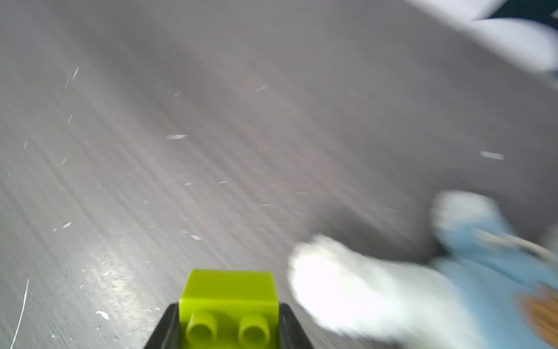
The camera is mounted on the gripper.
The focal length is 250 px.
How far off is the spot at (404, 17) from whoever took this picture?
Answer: Somewhere near 0.361 m.
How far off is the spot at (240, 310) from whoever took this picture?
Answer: Somewhere near 0.080 m.
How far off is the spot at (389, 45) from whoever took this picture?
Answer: Somewhere near 0.350 m.
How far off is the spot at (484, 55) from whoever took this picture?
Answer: Somewhere near 0.352 m.
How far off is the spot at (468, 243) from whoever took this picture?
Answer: Somewhere near 0.258 m.
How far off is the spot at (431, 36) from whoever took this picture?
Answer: Somewhere near 0.356 m.
